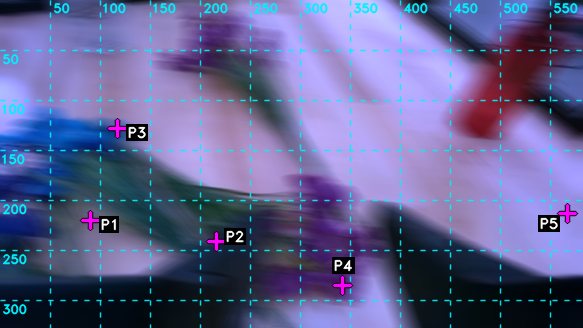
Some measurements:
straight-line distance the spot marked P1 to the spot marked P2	9.6 inches
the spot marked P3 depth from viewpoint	11.9 inches
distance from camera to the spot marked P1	10.0 inches
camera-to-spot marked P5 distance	10.9 inches
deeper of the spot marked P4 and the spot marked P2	the spot marked P4
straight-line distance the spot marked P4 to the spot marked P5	9.3 inches
